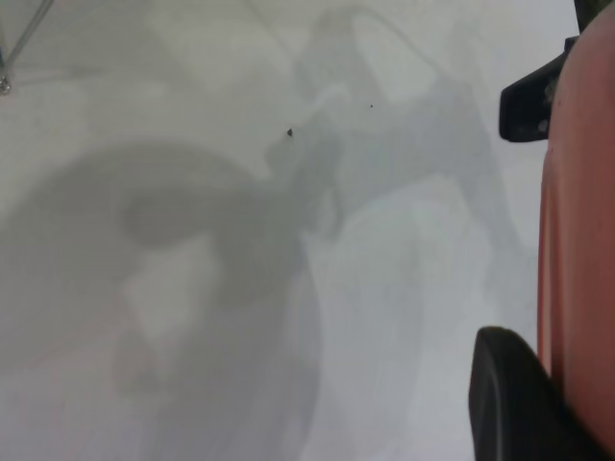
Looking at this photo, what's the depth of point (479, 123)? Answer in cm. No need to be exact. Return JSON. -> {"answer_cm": 51}
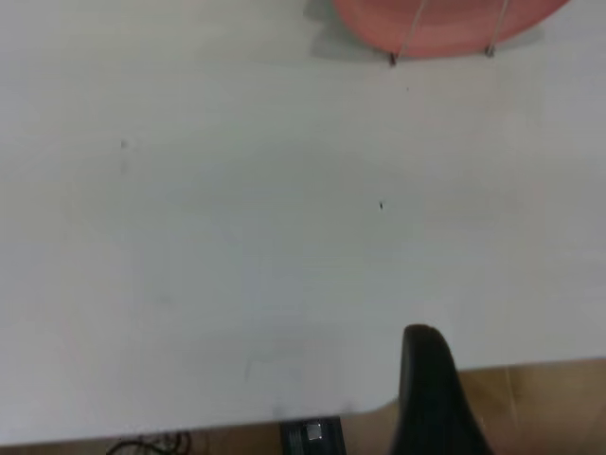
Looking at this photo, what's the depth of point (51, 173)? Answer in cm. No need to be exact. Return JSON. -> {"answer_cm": 47}
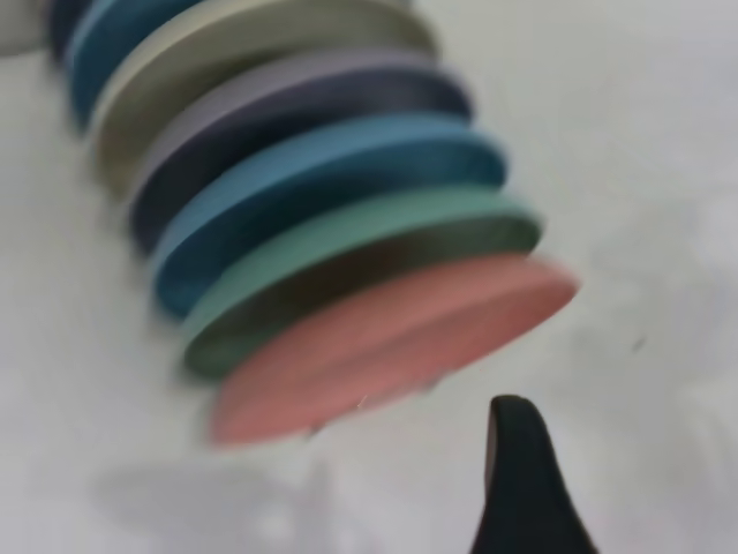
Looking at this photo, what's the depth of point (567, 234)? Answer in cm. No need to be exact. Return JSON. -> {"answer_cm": 53}
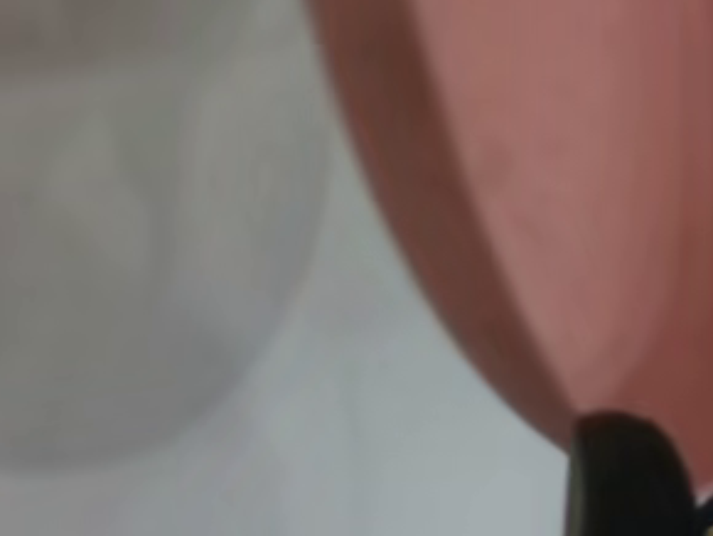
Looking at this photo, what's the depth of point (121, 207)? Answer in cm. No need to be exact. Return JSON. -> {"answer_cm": 36}
